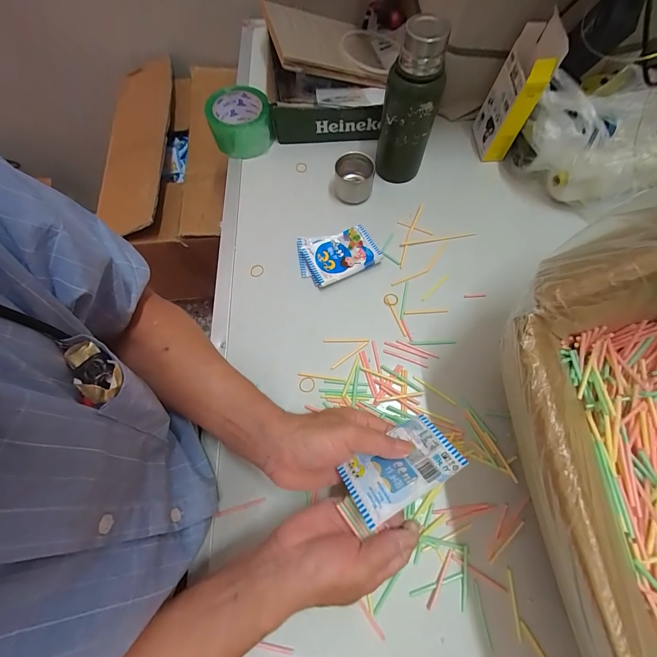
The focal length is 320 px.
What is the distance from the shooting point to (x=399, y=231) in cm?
51.3

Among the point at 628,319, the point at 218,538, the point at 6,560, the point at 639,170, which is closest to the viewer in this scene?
the point at 6,560

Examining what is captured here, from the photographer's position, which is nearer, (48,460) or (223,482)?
(48,460)

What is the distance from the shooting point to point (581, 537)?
21.0cm

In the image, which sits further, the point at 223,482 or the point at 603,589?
the point at 223,482

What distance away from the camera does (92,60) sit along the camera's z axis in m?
0.88

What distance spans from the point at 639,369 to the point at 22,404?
0.49m

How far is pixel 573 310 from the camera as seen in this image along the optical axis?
9.78 inches

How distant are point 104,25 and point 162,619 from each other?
3.995 ft

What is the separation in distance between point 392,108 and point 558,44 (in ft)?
0.95

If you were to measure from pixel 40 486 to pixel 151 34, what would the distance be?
3.413 ft

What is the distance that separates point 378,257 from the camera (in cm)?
48.1

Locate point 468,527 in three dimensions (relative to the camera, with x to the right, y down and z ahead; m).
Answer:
(0.158, 0.225, 0.365)

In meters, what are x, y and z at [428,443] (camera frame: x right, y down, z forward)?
(0.096, 0.110, 0.308)

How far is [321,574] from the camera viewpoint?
0.851ft

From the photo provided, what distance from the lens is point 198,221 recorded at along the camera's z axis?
0.67 meters

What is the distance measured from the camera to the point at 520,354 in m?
0.26

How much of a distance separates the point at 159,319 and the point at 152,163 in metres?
0.99

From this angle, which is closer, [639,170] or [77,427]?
[77,427]

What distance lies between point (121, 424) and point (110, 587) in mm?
108

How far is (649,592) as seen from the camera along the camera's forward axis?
24.9 centimetres

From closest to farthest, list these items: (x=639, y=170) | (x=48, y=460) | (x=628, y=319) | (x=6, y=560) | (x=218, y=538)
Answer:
(x=6, y=560) < (x=48, y=460) < (x=628, y=319) < (x=218, y=538) < (x=639, y=170)

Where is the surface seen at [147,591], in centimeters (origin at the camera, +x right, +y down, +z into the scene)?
(-13.3, 19.4, 23.8)
